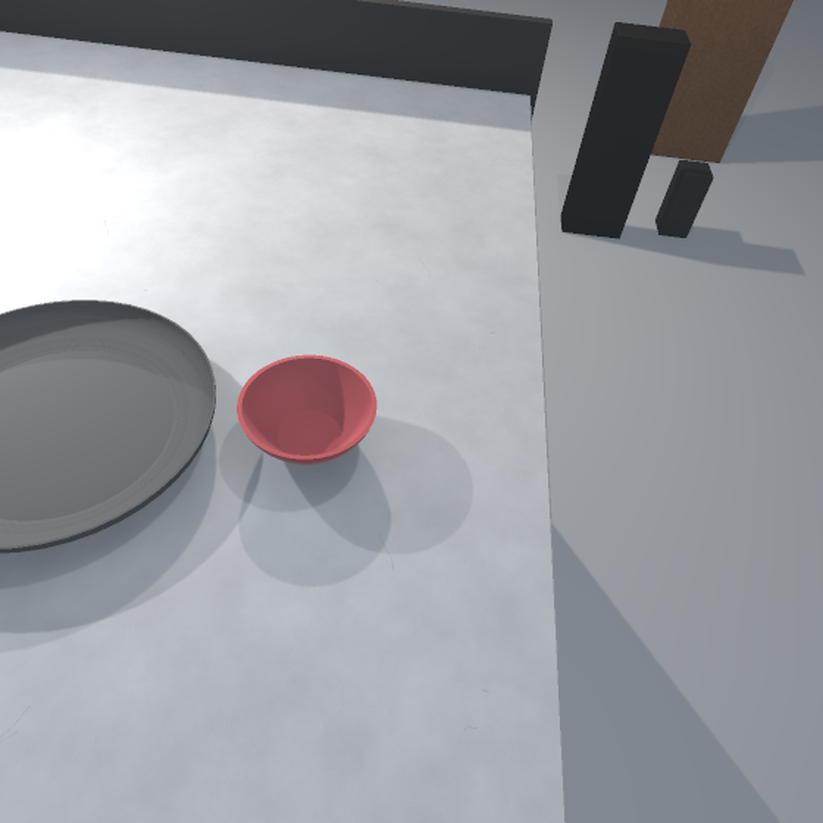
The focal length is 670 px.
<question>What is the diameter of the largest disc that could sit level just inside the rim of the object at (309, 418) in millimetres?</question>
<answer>106 mm</answer>
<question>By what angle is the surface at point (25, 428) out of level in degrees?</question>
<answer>0°</answer>
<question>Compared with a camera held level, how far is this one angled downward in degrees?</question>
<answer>49°</answer>
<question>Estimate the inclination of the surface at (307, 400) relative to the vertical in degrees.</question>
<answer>40°</answer>
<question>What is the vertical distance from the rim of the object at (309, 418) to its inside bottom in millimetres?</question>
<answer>40 mm</answer>
